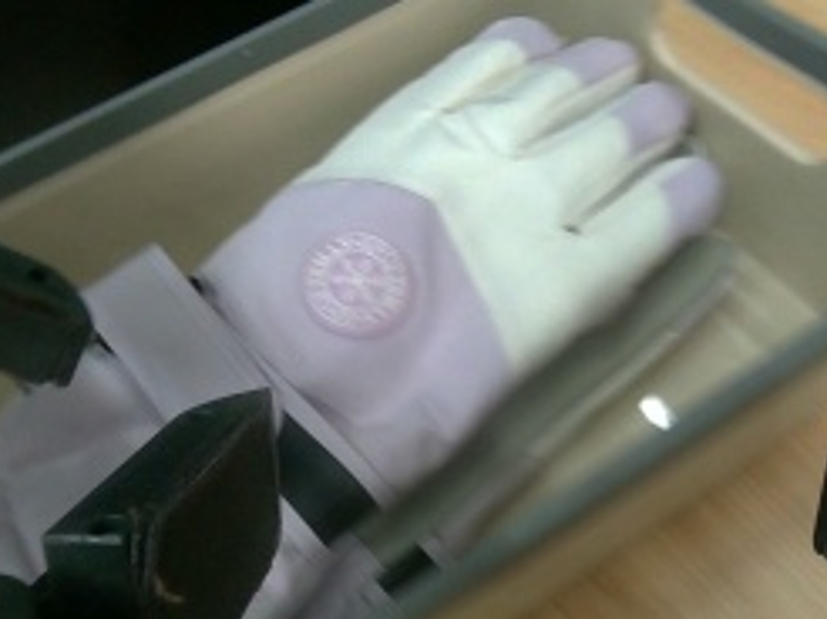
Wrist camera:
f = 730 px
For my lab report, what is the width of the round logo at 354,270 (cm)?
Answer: Somewhere near 2.9 cm.
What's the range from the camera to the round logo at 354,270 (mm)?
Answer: 196 mm.
